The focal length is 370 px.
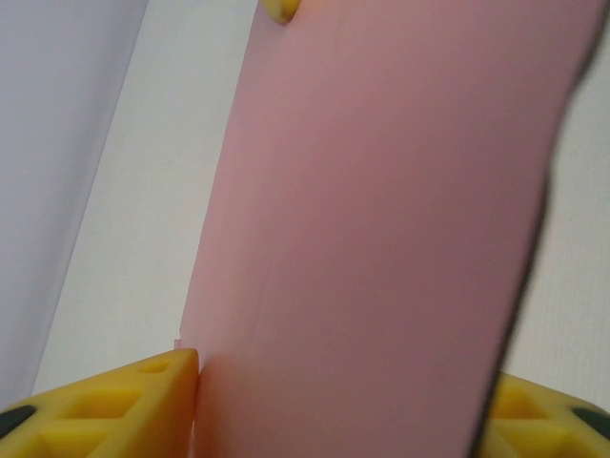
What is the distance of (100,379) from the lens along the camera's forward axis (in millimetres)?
73

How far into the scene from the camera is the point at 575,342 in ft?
0.54

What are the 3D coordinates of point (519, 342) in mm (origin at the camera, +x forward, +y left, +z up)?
(175, -103, -53)

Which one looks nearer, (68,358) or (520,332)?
(520,332)

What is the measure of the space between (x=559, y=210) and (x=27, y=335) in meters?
0.59

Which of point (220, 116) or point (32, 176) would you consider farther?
point (32, 176)

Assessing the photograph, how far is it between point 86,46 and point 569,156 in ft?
2.03

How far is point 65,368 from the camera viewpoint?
1.371 feet

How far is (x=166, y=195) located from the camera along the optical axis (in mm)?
398

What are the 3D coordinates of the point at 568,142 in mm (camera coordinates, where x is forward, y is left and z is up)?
(185, -134, 43)

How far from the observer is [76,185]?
526 mm

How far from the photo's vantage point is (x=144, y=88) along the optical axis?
0.49m

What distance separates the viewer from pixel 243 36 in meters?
0.40

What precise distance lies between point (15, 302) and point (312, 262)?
0.56 metres

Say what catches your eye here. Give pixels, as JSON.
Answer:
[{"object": "pink card", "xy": [381, 239]}]

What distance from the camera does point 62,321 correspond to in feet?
1.48

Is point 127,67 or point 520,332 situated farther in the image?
point 127,67

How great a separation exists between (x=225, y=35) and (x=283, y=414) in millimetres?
438
